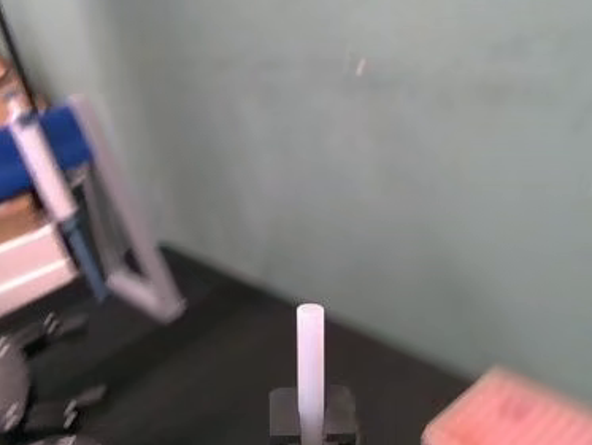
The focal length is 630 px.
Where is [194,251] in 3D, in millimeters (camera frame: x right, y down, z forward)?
(-258, 73, 1583)

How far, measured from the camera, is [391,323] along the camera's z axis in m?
1.088

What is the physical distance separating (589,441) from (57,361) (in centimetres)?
55.6

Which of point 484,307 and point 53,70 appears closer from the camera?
point 484,307

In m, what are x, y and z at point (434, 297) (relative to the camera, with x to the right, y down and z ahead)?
(0.211, 0.114, 0.975)

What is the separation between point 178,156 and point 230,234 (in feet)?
0.710

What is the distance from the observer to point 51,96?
6.181 ft

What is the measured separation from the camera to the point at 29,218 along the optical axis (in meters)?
1.778

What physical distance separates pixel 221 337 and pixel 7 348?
245 millimetres

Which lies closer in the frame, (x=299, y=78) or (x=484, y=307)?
(x=484, y=307)

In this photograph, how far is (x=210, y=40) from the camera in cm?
111.4

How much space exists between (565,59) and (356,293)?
585 millimetres

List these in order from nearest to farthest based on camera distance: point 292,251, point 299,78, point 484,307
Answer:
1. point 484,307
2. point 299,78
3. point 292,251

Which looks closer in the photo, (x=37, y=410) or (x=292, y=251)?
(x=37, y=410)

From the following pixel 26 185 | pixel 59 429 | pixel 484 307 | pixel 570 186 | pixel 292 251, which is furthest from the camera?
pixel 292 251

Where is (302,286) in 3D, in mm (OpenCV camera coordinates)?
(12, 127, 1260)

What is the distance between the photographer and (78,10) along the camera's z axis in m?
1.476

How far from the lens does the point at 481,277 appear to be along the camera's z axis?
2.889 ft

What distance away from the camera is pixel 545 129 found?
0.705 m

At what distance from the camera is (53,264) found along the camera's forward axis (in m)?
1.785

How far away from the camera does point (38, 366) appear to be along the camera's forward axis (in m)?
0.717

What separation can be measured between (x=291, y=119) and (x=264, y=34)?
148mm

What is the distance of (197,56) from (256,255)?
0.433 m
